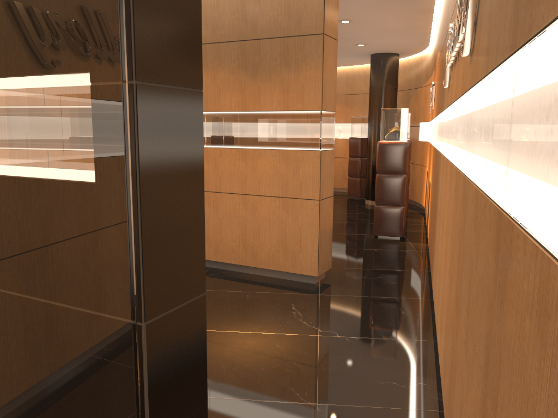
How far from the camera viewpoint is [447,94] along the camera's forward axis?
4.04 metres

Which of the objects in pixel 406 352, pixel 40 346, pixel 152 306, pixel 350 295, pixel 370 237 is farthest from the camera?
pixel 370 237

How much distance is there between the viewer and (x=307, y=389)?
3118 millimetres

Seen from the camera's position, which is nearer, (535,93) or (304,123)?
(535,93)

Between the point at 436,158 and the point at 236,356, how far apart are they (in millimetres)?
3317

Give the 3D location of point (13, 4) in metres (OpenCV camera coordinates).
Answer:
(-0.65, -0.50, 1.19)

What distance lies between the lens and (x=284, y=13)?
194 inches

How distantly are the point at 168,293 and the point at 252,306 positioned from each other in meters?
2.75

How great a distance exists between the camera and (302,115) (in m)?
5.00

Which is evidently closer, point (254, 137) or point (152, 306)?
point (152, 306)

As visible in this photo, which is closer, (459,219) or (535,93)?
(535,93)

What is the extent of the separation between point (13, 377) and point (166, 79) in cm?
111

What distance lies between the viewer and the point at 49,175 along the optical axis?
1.33 metres

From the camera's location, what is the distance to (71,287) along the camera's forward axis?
144cm

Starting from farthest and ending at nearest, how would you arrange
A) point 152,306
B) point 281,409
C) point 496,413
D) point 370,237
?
1. point 370,237
2. point 281,409
3. point 152,306
4. point 496,413

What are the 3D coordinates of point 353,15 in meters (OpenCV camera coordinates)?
(1.08, -2.82, 7.02)

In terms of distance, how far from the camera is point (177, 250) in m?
1.94

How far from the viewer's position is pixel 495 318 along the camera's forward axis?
1281 millimetres

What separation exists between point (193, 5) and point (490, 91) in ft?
3.81

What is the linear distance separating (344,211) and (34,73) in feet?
29.5

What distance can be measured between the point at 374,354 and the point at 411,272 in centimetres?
229

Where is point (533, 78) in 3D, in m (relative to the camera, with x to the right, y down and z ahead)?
(0.54, -0.28, 1.02)

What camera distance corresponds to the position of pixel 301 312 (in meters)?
4.45
